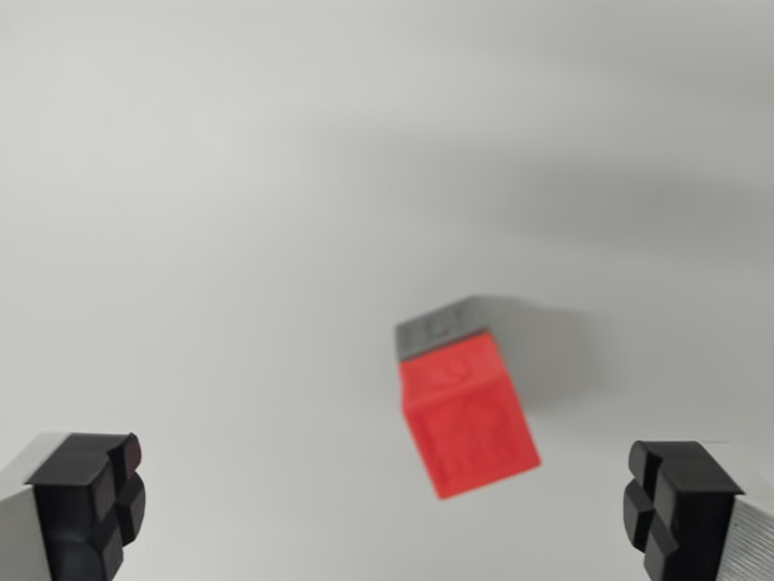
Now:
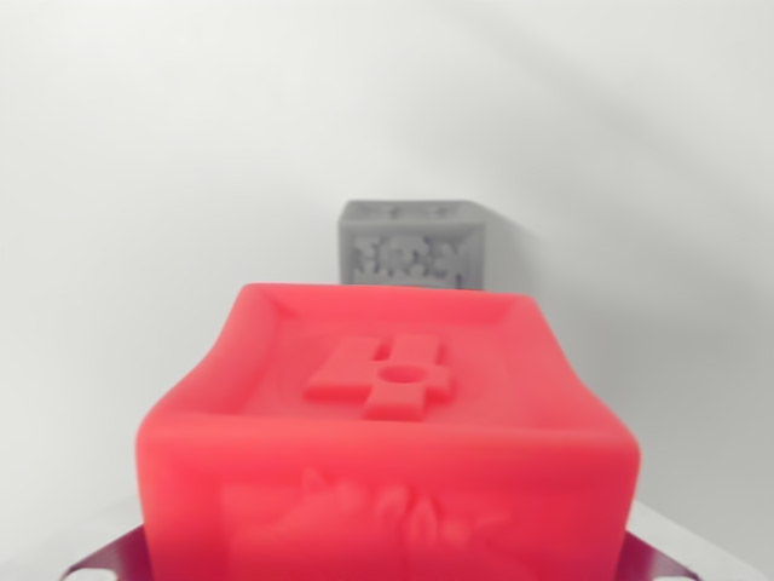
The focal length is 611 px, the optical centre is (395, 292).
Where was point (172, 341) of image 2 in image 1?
[315, 459]
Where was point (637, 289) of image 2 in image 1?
[614, 306]
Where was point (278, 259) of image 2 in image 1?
[364, 381]
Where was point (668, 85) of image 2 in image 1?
[575, 172]
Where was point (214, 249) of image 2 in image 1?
[320, 391]
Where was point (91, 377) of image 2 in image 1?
[272, 502]
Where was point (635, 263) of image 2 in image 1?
[604, 290]
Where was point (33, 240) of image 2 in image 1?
[205, 429]
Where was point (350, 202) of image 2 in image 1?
[396, 328]
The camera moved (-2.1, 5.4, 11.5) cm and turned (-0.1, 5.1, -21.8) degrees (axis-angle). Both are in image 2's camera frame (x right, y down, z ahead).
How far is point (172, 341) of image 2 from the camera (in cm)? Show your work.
In image 1: (315, 459)
Lens distortion: small
With the camera's turn undone = (315, 459) rotated by (0.1, -5.1, 21.8) degrees = (203, 408)
Shift in y = 408 - 341 = 67 px
Pixels from centre = 408 - 292 = 116 px
Depth = (focal length * move down - pixels from centre * move ahead) / shift = (611 * 5.4 - 116 * 11.5) / 67 = (3299.4 - 1334) / 67 = 1965.4 / 67 = 29.3 cm
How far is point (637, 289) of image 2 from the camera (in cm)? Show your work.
In image 1: (614, 306)
Lens distortion: small
With the camera's turn undone = (614, 306) rotated by (0.1, -5.1, 21.8) degrees = (536, 373)
Shift in x = 536 - 637 = -101 px
Pixels from centre = 536 - 395 = 141 px
Depth = (focal length * move right - pixels from centre * move ahead) / shift = (611 * (-2.1) - 141 * 11.5) / (-101) = (-1283.1 - 1621.5) / (-101) = -2904.6 / (-101) = 28.8 cm
